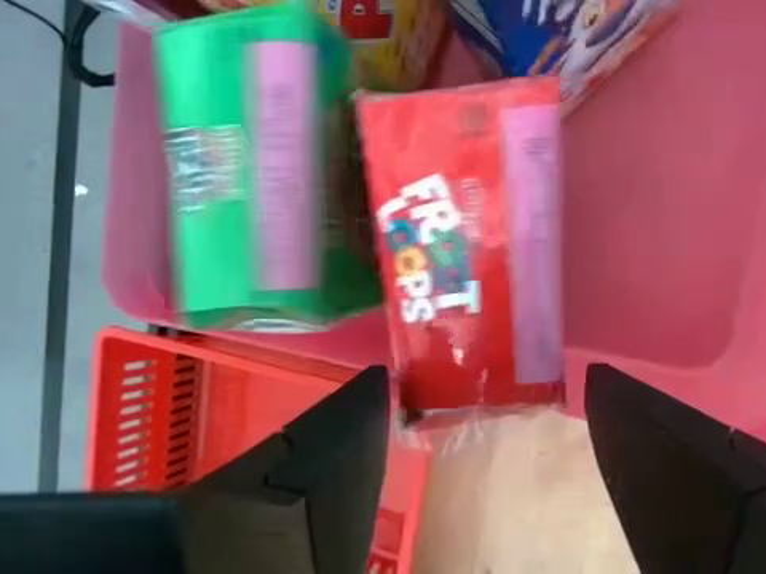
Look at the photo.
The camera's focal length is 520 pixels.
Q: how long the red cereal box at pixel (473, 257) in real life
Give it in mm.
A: Approximately 61 mm
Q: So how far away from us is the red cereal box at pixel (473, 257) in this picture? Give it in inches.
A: Approximately 3.8 in
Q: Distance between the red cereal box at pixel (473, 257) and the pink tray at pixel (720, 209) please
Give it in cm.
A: Approximately 14.4 cm
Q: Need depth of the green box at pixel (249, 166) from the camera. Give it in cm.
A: Approximately 9.6 cm
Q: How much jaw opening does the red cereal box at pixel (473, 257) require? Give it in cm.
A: Approximately 3.4 cm
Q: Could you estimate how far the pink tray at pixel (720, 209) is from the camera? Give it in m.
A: Approximately 0.197 m
